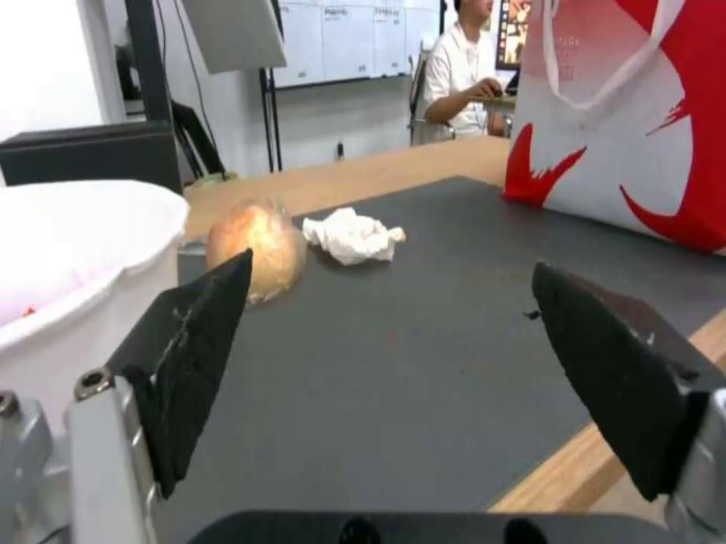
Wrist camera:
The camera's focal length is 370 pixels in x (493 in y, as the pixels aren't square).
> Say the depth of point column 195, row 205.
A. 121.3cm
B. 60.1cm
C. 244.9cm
B
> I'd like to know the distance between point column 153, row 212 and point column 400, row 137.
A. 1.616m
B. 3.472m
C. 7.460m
B
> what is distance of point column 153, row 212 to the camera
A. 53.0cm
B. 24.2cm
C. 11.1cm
B
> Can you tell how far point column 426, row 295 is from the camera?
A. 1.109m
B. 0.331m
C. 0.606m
B
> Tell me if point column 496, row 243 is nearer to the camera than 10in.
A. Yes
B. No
B
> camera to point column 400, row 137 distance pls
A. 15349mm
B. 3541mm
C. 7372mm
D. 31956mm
B
